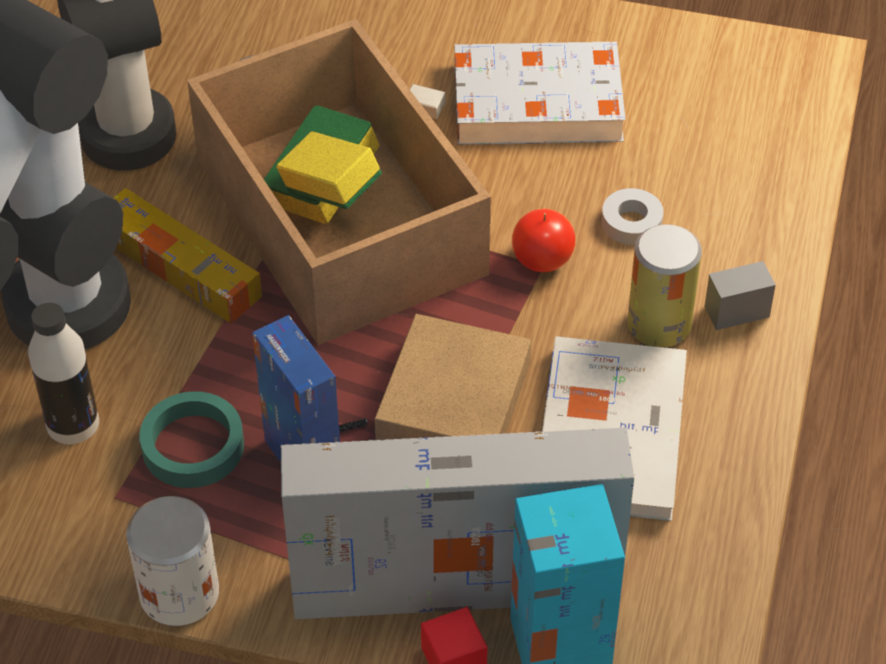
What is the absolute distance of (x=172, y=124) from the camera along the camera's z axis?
7.575 feet

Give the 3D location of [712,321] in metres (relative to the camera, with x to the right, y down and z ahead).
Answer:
(0.277, -0.011, 2.166)

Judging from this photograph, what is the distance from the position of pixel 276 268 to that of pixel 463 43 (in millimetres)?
417

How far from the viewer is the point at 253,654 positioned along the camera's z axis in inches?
75.81

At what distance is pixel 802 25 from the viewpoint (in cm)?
379.5

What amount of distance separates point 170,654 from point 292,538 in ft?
3.910

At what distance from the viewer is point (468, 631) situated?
1.881 m

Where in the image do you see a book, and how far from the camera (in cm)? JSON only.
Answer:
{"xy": [538, 93], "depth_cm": 233.2}

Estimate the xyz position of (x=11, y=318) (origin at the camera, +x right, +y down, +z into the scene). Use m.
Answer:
(-0.437, -0.014, 2.132)

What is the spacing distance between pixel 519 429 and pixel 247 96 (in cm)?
49.1

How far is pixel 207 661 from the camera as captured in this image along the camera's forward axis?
296.3cm

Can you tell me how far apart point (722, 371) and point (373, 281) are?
1.193 ft

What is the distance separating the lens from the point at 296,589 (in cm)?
190.2

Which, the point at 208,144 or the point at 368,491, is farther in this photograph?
the point at 208,144

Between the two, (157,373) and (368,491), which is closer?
(368,491)

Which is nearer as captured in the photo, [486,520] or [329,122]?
[486,520]

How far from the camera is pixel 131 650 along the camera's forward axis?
297.4 cm

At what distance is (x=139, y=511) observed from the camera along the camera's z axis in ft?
6.189
